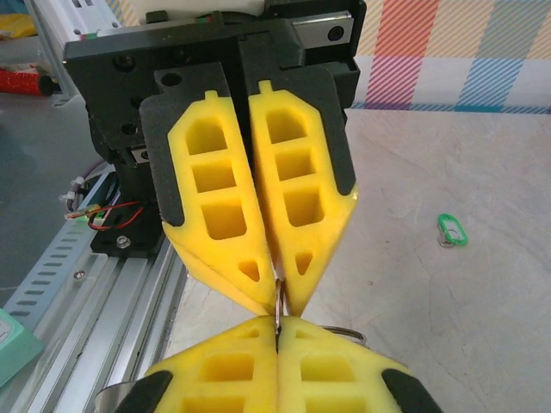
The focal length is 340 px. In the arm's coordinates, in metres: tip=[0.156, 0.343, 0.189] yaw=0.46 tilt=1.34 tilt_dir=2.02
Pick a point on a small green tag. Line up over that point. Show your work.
Small green tag: pixel (450, 230)
Going straight down, the gripper lands at: (276, 335)
Error right in the image: about 0.196 m
Error up in the image: about 0.215 m
Image right, in the arm's axes = (cos(yaw), sin(yaw)) = (cos(0.46), sin(0.46)) = (0.896, 0.444)
Image up, in the arm's axes = (-sin(yaw), cos(yaw)) = (-0.444, 0.896)
Move = error right * image right + error up * image up = 0.196 * (0.896, 0.444) + 0.215 * (-0.444, 0.896) = (0.080, 0.280) m
Goal = tip + move = (0.156, 0.343) + (0.080, 0.280) = (0.236, 0.623) m
Length of the move = sqrt(0.080^2 + 0.280^2) = 0.291 m
Lined up already (within 0.02 m)? 0.291 >= 0.02, so no
